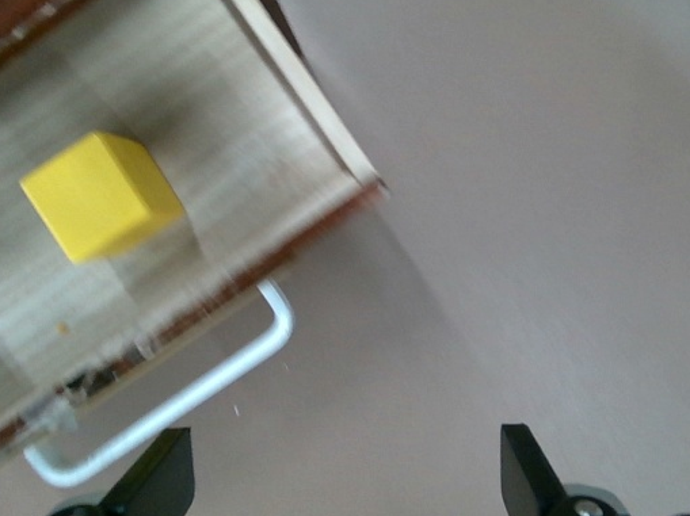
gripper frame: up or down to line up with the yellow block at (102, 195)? up
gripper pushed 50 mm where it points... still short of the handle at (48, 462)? yes
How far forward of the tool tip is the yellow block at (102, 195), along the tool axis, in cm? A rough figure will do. 10 cm
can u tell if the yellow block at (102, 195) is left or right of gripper left
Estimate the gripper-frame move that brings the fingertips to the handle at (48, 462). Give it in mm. 171 mm to the left, 73 mm down, 115 mm forward
